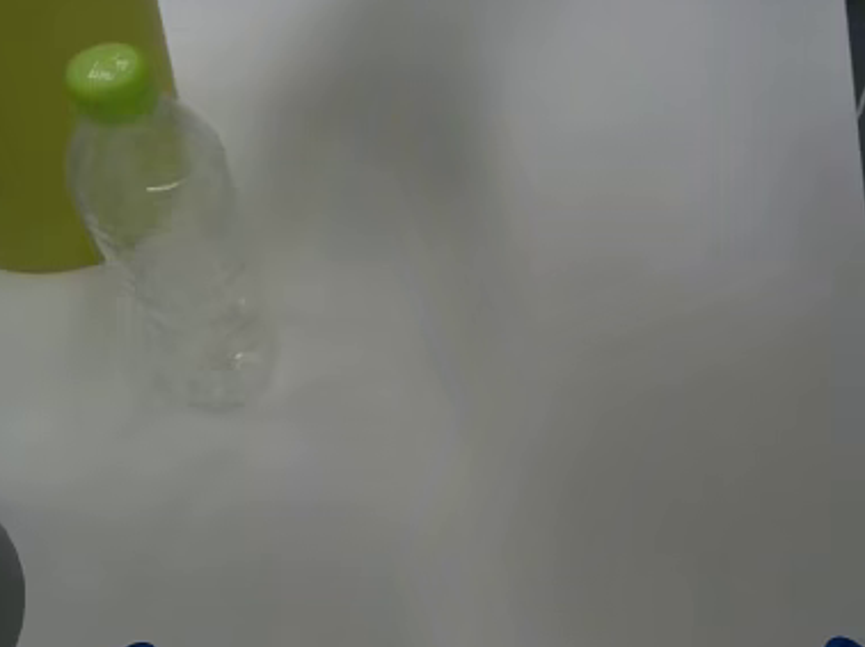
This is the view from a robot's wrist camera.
Would you mind estimating how wide the yellow-green cap at (113, 78) is? (in cm) Round it. Answer in JSON.
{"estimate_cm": 3}
How wide is the bottle at (156, 190), for grasping purposes? (in cm) Round it. Answer in JSON.
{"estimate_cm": 6}
The bottle at (156, 190) from the yellow-green cap at (113, 78), distance? (in cm) Round it. Answer in JSON.
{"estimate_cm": 5}
